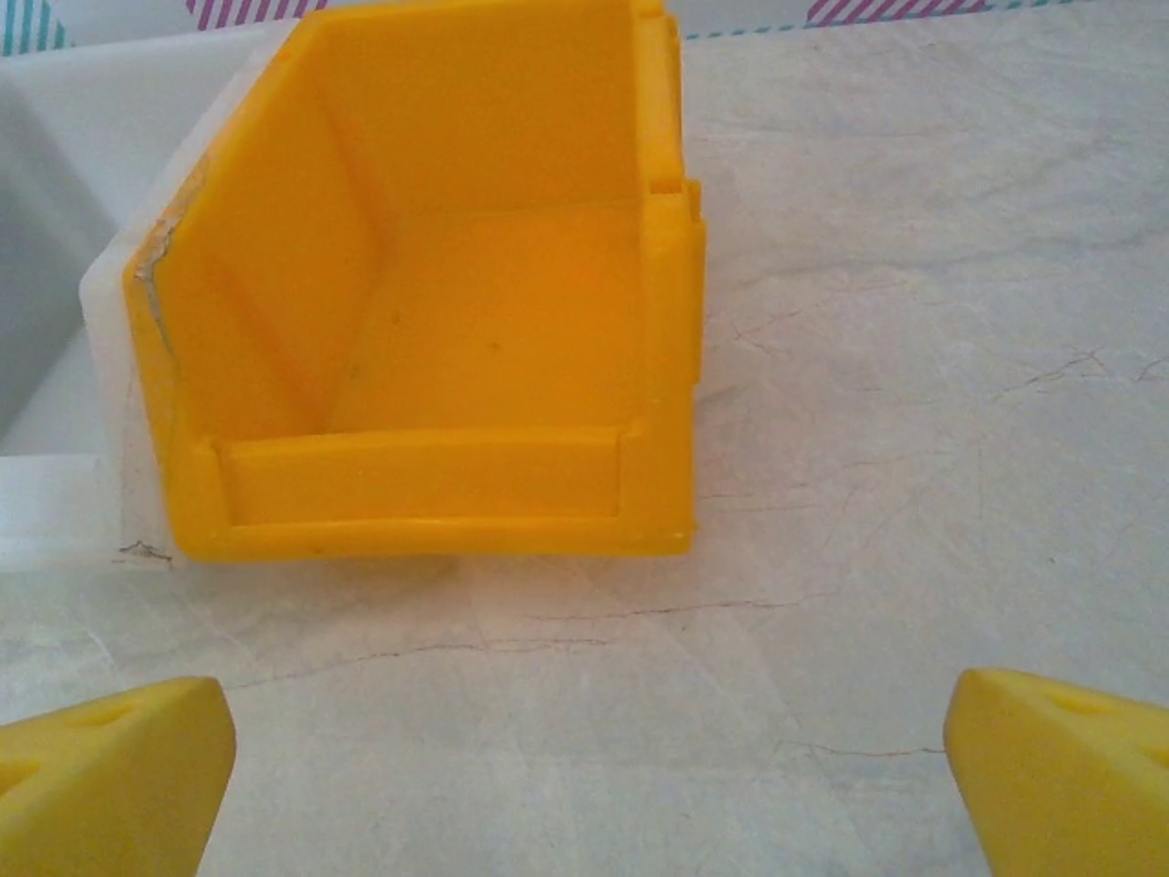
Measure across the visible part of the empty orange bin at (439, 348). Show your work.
True size ≈ 13.5 cm
Opposite edges: (82, 285), (703, 274)
Size in the image = √((703 - 82)² + (285 - 274)²) = 621 px
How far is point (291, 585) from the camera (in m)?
0.193
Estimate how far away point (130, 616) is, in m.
0.194
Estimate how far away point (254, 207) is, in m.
0.189
